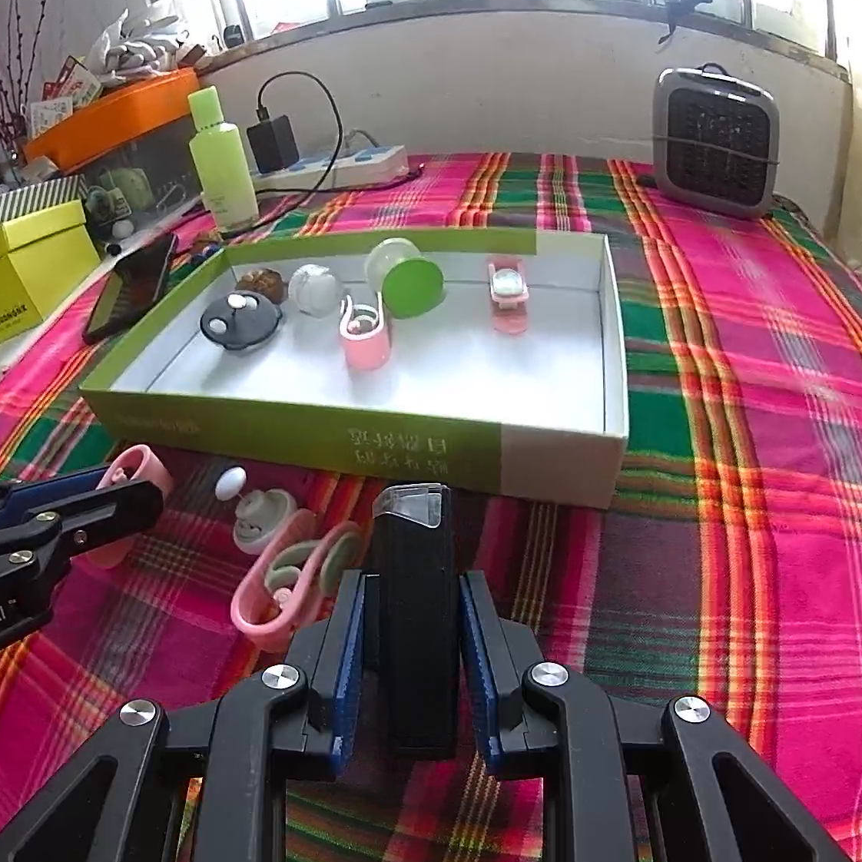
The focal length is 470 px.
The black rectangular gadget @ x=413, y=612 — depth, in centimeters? 10.3 cm
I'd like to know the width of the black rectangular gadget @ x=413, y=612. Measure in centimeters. 1.8 cm
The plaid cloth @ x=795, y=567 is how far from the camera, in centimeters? 12.1 cm
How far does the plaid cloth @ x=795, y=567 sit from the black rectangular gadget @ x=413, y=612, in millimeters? 135 mm
